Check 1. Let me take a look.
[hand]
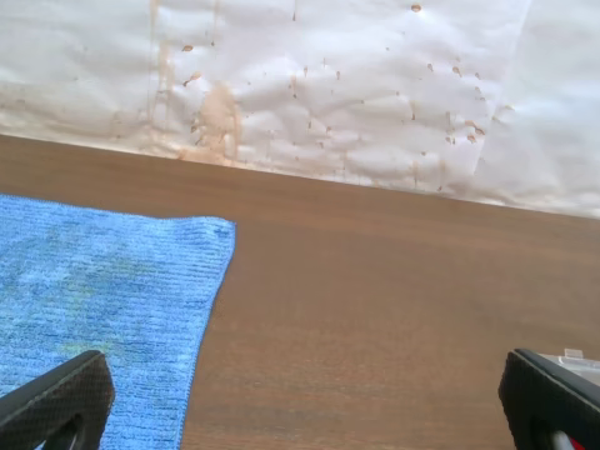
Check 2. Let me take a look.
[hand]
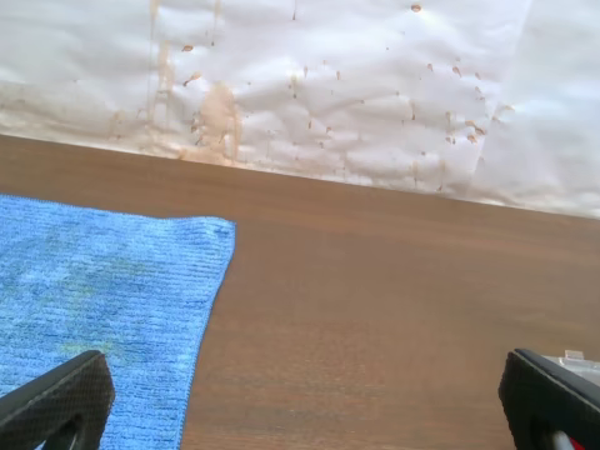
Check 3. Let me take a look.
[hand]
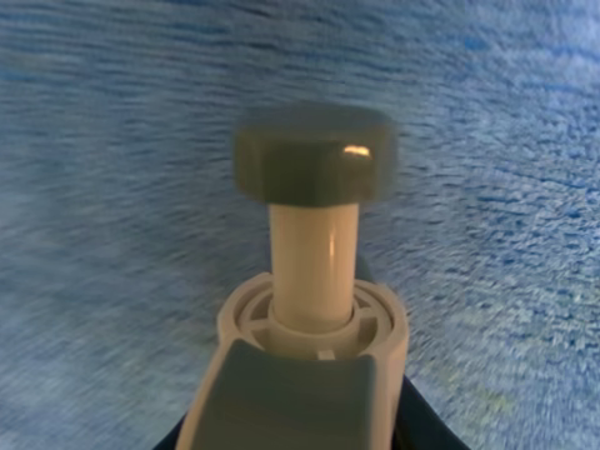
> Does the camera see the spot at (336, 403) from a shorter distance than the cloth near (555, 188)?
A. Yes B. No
A
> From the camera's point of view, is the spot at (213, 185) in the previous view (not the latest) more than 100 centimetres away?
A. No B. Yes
A
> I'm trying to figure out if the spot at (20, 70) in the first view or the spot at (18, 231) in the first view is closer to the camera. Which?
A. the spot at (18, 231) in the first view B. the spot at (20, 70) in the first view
A
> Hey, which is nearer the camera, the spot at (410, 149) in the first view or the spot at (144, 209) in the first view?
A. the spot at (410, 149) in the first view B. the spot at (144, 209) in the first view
B
